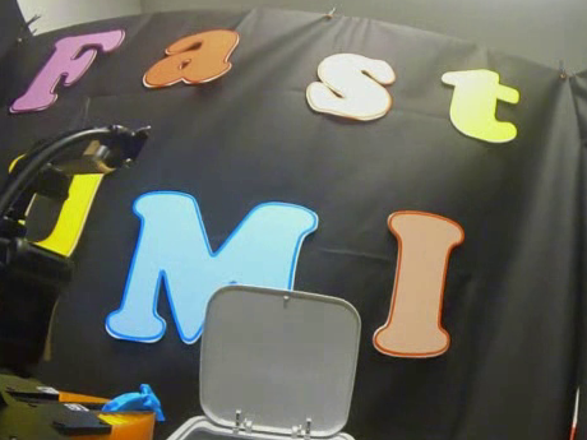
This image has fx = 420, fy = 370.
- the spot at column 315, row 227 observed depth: 28.9 in.
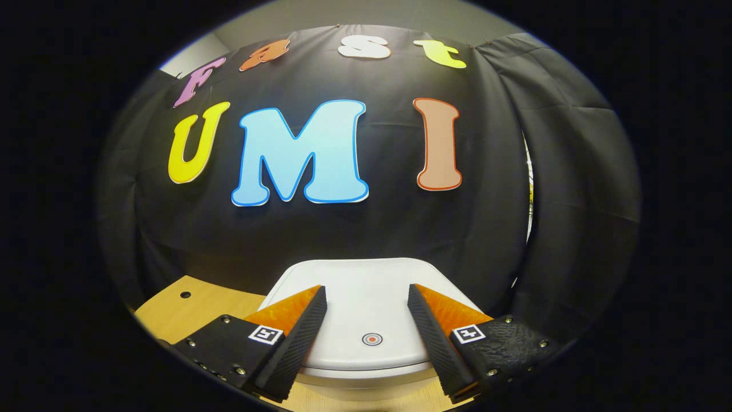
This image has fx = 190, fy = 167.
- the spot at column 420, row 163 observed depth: 17.3 in.
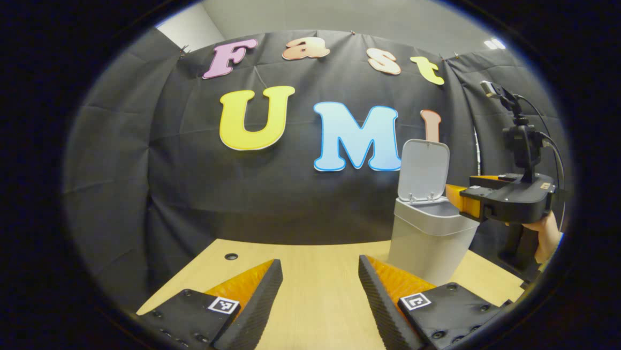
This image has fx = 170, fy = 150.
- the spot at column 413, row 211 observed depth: 14.4 in.
